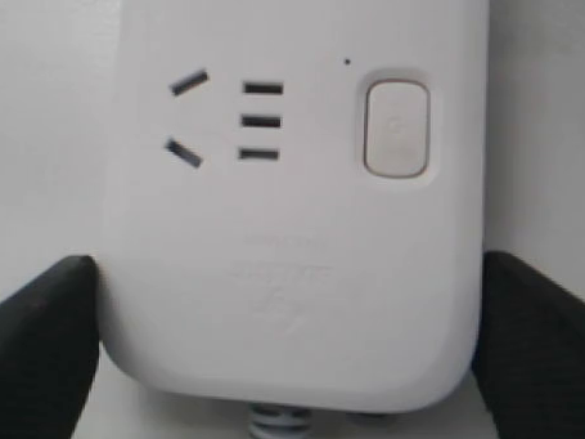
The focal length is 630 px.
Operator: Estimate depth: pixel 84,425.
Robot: About 99 millimeters from the camera.
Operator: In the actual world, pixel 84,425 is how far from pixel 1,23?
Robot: Just about 99 millimeters.
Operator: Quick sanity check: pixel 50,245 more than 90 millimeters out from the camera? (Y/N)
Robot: Y.
